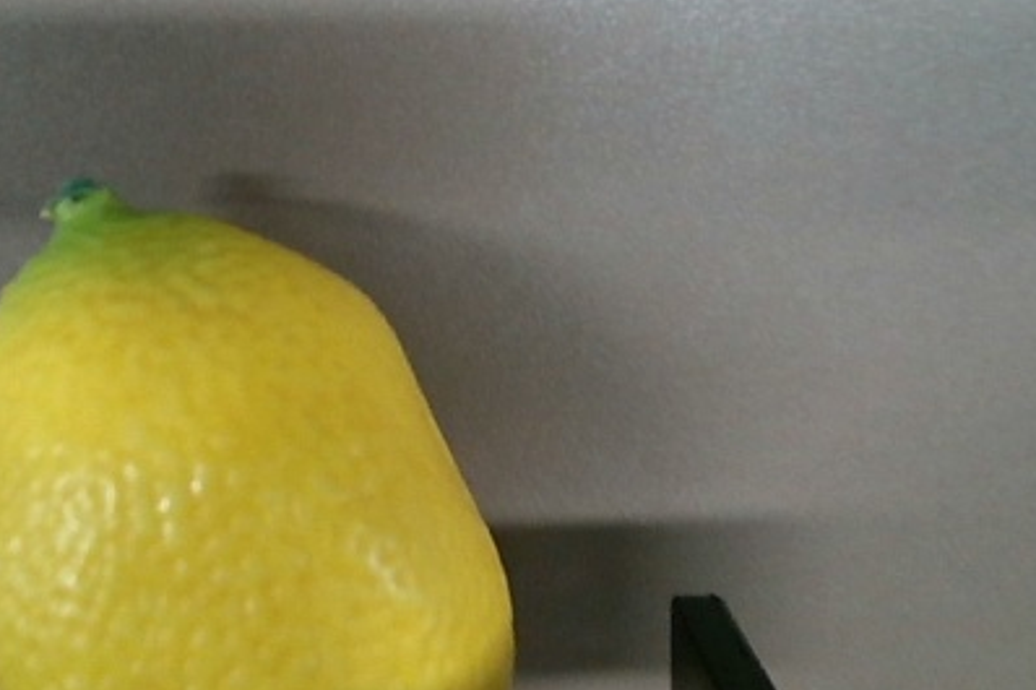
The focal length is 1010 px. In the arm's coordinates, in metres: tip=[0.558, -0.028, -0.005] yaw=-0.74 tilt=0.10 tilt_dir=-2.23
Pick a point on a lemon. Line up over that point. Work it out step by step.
Lemon: at (225, 561)
Going straight down, the gripper lands at: (379, 590)
Offset right in the image: about -0.012 m
Offset up in the image: about 0.041 m
Image right, in the arm's axes = (cos(yaw), sin(yaw)) = (cos(-0.74), sin(-0.74)) = (0.738, -0.674)
Image up, in the arm's axes = (-sin(yaw), cos(yaw)) = (0.674, 0.738)
Move = offset right * image right + offset up * image up = -0.012 * (0.738, -0.674) + 0.041 * (0.674, 0.738) = (0.019, 0.038) m
New position = tip + move = (0.558, -0.028) + (0.019, 0.038) = (0.577, 0.010) m
Length of the move = sqrt(0.019^2 + 0.038^2) = 0.042 m
Lined up to begin with (within 0.02 m)? 0.042 >= 0.02, so no
